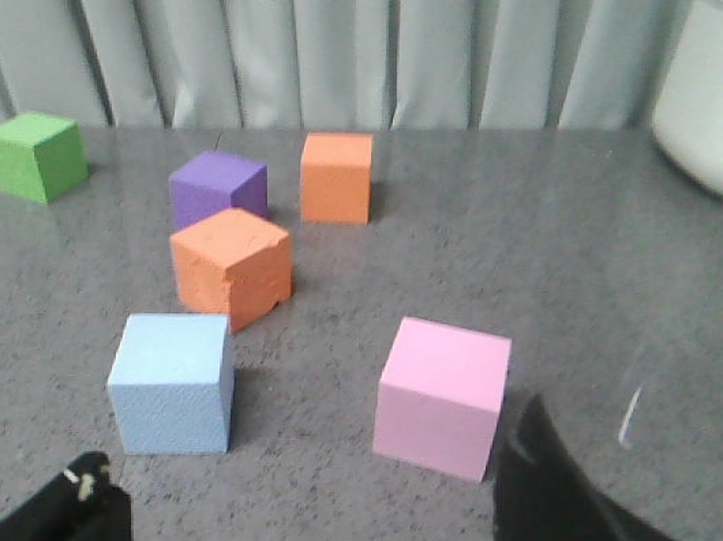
* **the pink block lateral side:** Right
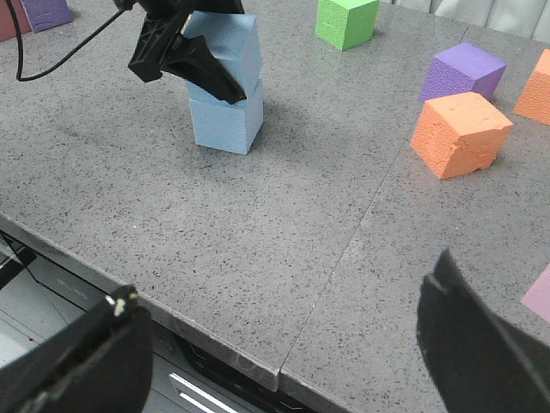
* **the pink block near [535, 300] lateral side:** Right
